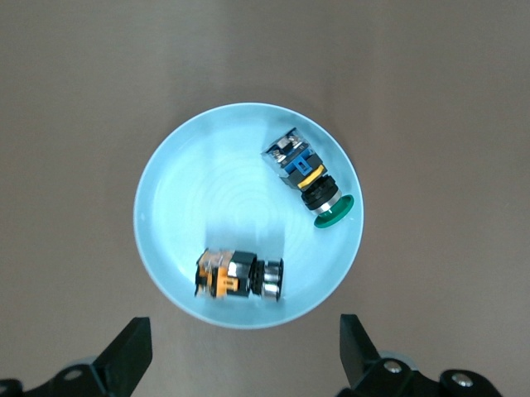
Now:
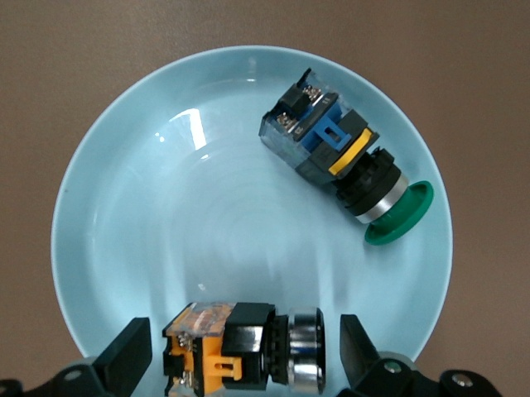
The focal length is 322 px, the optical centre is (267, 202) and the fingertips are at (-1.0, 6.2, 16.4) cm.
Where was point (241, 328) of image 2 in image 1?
[239, 264]
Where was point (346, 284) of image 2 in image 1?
[300, 247]
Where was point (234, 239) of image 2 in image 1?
[238, 214]
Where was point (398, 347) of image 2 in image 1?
[323, 286]
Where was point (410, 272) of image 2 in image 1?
[337, 245]
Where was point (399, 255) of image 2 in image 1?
[333, 235]
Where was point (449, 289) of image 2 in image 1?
[356, 259]
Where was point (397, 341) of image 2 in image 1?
[323, 283]
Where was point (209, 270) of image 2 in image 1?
[221, 229]
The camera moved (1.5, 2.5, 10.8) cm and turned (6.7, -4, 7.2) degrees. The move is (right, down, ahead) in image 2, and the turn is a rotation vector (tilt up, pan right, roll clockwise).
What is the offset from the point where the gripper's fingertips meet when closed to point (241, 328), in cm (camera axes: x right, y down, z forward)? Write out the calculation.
Match in image 1: (239, 264)
Lens distortion: small
Without the rotation = (239, 264) rotated by (-6.7, 4, -7.2) degrees = (272, 306)
Disparity in x = 272 − 241 = 31 px
Pixels from centre = 272 − 267 = 5 px
Depth = (focal length × move right − pixels from centre × move ahead) / disparity = (322 × 1.5 − 5 × 10.8) / 31 = (483 − 54) / 31 = 429 / 31 = 13.8 cm
Right of the camera = (x − centre x) × depth / focal length = (241 − 267) × 13.8 / 322 = -1.1 cm
Down from the camera = (y − centre y) × depth / focal length = (328 − 202) × 13.8 / 322 = 5.4 cm
From the fingertips = (right, down, depth) − fingertips = (-1.1, 5.4, 13.8) − (-1.0, 6.2, 16.4) = (-0.1, -0.8, -2.6) cm
Between the fingers? maybe
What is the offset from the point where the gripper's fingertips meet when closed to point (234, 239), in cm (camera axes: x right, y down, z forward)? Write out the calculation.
Match in image 1: (238, 214)
Lens distortion: small
Without the rotation = (238, 214) rotated by (-6.7, 4, -7.2) degrees = (264, 254)
Disparity in x = 264 − 234 = 30 px
Pixels from centre = 264 − 267 = -3 px
Depth = (focal length × move right − pixels from centre × move ahead) / disparity = (322 × 1.5 − (-3) × 10.8) / 30 = (483 − (-32.4)) / 30 = 515.4 / 30 = 17.2 cm
Right of the camera = (x − centre x) × depth / focal length = (234 − 267) × 17.2 / 322 = -1.8 cm
Down from the camera = (y − centre y) × depth / focal length = (239 − 202) × 17.2 / 322 = 2.0 cm
From the fingertips = (right, down, depth) − fingertips = (-1.8, 2.0, 17.2) − (-1.0, 6.2, 16.4) = (-0.8, -4.2, 0.8) cm
Between the fingers? no
